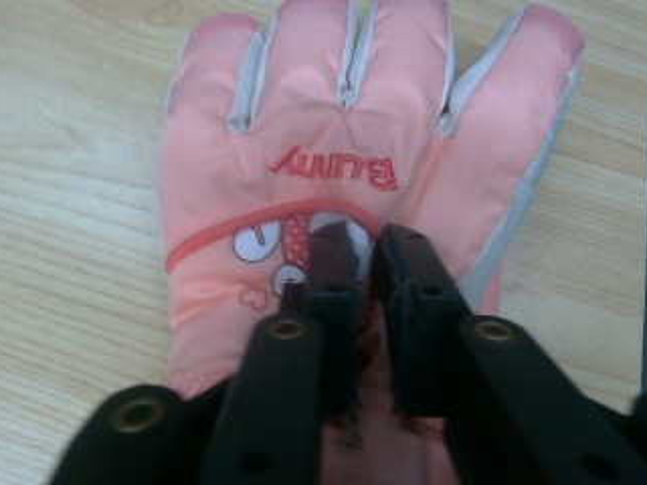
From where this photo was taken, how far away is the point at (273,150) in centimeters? The point at (273,150) sits about 10.3 cm away.
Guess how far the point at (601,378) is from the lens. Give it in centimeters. Approximately 13.3 cm.
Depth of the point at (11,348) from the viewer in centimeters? Roughly 11.6 cm from the viewpoint.
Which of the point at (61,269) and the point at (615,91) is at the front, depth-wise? It's the point at (61,269).
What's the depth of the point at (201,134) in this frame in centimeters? 10.7 cm or so.
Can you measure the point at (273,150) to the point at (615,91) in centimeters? My estimate is 14.9 cm.
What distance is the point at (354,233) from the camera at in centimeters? The depth is 10.1 cm.
